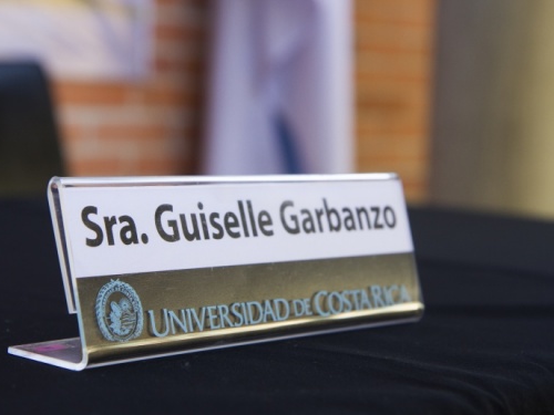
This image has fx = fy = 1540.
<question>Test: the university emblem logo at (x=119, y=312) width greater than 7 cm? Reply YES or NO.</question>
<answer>NO.</answer>
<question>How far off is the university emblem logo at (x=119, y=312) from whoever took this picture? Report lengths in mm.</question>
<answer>Roughly 865 mm.</answer>
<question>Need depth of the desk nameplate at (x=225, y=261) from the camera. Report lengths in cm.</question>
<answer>92.6 cm from the camera.</answer>
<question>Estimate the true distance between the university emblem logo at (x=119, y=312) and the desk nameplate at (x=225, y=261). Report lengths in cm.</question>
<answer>Straight line: 8.9 cm.</answer>
